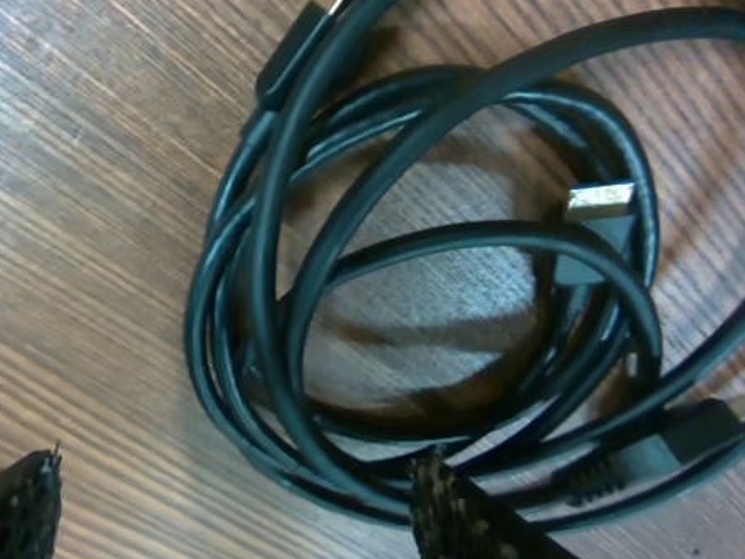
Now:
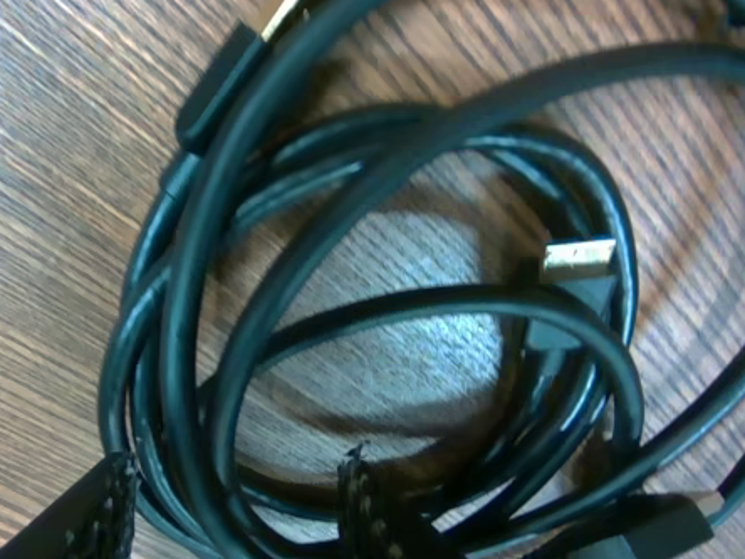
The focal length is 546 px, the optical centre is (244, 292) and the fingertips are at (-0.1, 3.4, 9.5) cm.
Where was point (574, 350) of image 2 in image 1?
[599, 285]
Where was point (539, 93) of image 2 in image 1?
[566, 55]
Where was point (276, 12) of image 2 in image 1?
out of view
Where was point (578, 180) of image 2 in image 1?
[601, 130]
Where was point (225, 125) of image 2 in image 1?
[297, 86]
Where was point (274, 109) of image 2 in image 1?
[335, 73]
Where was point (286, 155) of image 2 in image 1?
[344, 112]
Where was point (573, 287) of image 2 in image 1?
[594, 226]
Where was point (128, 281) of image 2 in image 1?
[210, 222]
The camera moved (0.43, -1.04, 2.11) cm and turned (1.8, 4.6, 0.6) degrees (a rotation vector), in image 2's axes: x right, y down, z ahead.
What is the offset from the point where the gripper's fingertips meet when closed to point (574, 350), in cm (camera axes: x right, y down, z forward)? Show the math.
In image 1: (599, 285)
Lens distortion: small
Corrected for the turn = (599, 285) rotated by (-1.8, -4.6, -0.6) degrees = (540, 299)
Shift in y = 299 - 350 = -51 px
Pixels from centre = 299 - 292 = 7 px
Depth = (focal length · move down - pixels from centre · move ahead) / shift = (546 · (-1.04) - 7 · 2.11) / (-51) = (-567.84 - 14.77) / (-51) = -582.61 / (-51) = 11.4 cm
Right of the camera = (x - centre x) · depth / focal length = (574 - 244) · 11.4 / 546 = 6.9 cm
Down from the camera = (y - centre y) · depth / focal length = (350 - 292) · 11.4 / 546 = 1.2 cm
From the fingertips = (right, down, depth) - fingertips = (6.9, 1.2, 11.4) - (-0.1, 3.4, 9.5) = (7.0, -2.2, 1.9) cm
Would the fingertips close on that exact spot? no
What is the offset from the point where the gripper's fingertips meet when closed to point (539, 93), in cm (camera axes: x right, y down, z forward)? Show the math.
In image 1: (566, 55)
Lens distortion: small
Corrected for the turn = (566, 55) rotated by (-1.8, -4.6, -0.6) degrees = (504, 82)
Shift in x = 504 - 539 = -35 px
Pixels from centre = 504 - 244 = 260 px
Depth = (focal length · move right - pixels from centre · move ahead) / shift = (546 · 0.43 - 260 · 2.11) / (-35) = (234.78 - 548.6) / (-35) = -313.82 / (-35) = 9.0 cm
Right of the camera = (x - centre x) · depth / focal length = (539 - 244) · 9.0 / 546 = 4.9 cm
Down from the camera = (y - centre y) · depth / focal length = (93 - 292) · 9.0 / 546 = -3.3 cm
From the fingertips = (right, down, depth) - fingertips = (4.9, -3.3, 9.0) - (-0.1, 3.4, 9.5) = (5.0, -6.7, -0.5) cm
Would the fingertips close on that exact spot? no
